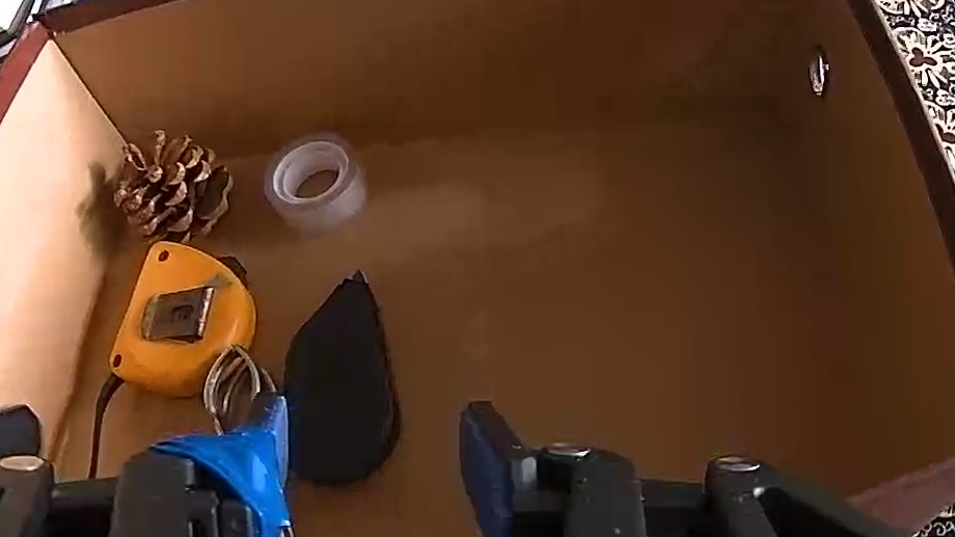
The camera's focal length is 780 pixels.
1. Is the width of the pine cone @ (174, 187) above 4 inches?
No.
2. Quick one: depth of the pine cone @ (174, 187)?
That's 13.0 inches.
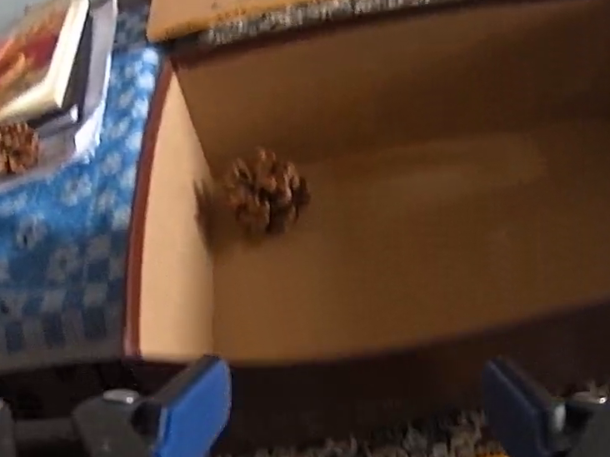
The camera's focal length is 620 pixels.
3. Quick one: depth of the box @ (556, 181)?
That's 15.5 inches.
